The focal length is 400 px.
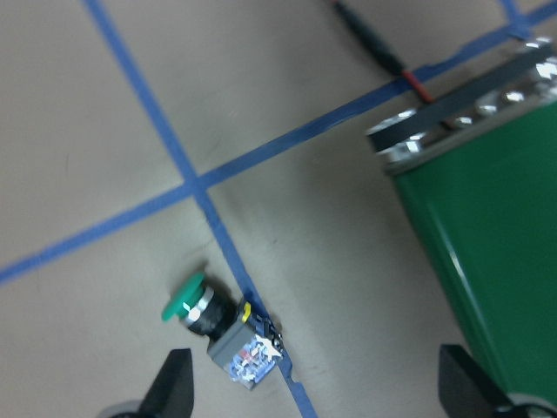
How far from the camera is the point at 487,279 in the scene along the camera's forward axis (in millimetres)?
213

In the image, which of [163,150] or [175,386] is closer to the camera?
[175,386]

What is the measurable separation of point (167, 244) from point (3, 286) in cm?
11.3

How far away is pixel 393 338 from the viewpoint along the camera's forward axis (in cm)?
27.2

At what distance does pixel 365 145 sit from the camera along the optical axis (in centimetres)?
24.9

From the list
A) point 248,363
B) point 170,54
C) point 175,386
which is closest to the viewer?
point 175,386

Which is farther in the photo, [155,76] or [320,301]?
[320,301]

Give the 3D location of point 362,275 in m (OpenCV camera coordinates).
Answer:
(0.053, 0.043, 0.264)

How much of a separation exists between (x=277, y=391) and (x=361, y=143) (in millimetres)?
177

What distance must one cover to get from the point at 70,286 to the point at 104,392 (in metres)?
0.079

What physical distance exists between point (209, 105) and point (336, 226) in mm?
109

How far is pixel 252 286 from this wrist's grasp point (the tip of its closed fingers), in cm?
10.9

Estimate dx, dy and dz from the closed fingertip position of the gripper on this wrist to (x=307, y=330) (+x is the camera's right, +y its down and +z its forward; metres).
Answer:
(0.005, 0.023, 0.110)

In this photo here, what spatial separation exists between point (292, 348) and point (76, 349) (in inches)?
5.77

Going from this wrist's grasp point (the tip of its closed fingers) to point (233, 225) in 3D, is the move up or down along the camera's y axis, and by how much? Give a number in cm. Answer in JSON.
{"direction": "up", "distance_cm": 4.8}

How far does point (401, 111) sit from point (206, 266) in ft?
0.510

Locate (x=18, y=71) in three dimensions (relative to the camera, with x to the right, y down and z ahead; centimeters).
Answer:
(-15.8, -8.3, 24.2)

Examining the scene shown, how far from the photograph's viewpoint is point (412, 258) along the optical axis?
26.2 cm

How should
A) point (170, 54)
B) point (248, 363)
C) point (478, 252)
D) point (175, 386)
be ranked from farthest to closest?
point (248, 363) → point (170, 54) → point (478, 252) → point (175, 386)

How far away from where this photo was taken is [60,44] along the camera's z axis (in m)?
0.239

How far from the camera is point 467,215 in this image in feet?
0.694

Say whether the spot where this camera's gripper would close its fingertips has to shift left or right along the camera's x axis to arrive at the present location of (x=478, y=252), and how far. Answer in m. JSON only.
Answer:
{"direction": "right", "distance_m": 0.092}

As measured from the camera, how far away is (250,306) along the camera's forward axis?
0.868 feet

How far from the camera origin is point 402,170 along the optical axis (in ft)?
0.734

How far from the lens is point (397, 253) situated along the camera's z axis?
0.262 metres

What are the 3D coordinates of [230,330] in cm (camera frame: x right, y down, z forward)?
(-3.2, 7.6, 25.8)
